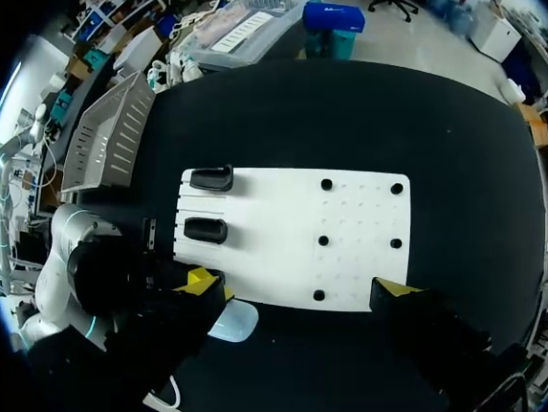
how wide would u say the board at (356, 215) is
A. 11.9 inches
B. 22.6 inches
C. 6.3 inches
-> C
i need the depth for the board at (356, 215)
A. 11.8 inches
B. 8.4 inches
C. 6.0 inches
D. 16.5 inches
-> B
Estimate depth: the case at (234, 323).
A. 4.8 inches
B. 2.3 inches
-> A
